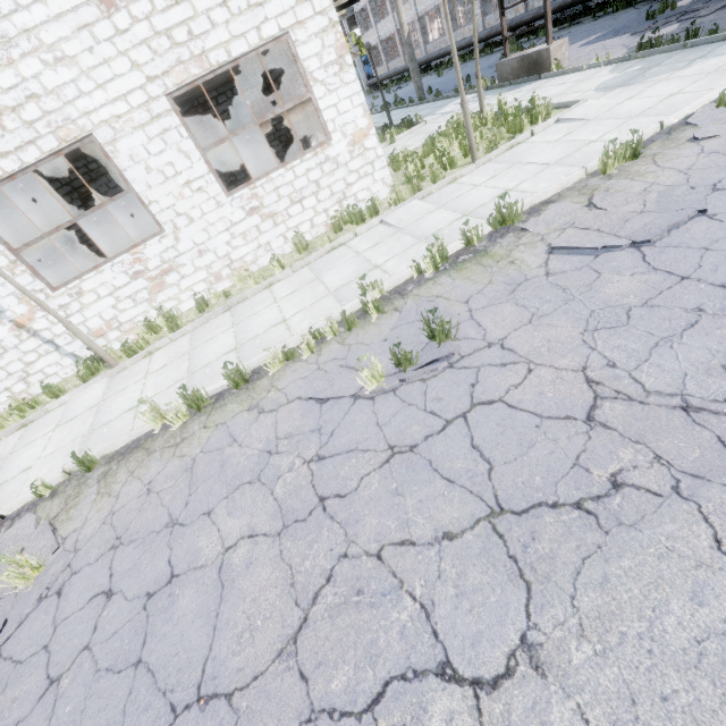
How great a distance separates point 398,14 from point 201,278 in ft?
64.8

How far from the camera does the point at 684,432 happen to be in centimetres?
264

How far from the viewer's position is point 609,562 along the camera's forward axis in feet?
7.42

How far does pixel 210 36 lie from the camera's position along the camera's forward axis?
7.17 meters

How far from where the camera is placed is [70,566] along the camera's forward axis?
13.5 feet

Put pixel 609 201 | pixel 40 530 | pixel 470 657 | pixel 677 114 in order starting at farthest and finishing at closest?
pixel 677 114 → pixel 609 201 → pixel 40 530 → pixel 470 657

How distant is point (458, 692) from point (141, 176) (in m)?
9.82

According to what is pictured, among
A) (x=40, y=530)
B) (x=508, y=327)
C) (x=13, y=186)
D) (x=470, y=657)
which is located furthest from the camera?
(x=13, y=186)

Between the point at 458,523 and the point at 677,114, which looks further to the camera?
the point at 677,114

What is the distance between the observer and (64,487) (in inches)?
214

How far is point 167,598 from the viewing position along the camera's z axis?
3.32m

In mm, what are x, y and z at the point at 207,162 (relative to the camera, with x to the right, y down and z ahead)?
(-3501, -4494, 8148)

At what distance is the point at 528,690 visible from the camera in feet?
6.54

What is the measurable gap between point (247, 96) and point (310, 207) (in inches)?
387

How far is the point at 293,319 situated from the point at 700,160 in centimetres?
657

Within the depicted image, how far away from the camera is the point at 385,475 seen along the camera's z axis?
3.37 meters

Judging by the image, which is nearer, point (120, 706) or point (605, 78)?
point (120, 706)

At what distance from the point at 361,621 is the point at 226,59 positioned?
977 cm

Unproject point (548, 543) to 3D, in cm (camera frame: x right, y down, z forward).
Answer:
(126, 123, 246)

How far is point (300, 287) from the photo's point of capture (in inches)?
297

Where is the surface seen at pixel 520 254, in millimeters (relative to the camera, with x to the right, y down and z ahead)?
(2255, -1555, 5211)

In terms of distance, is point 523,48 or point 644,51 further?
point 523,48

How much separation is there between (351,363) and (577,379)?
258cm
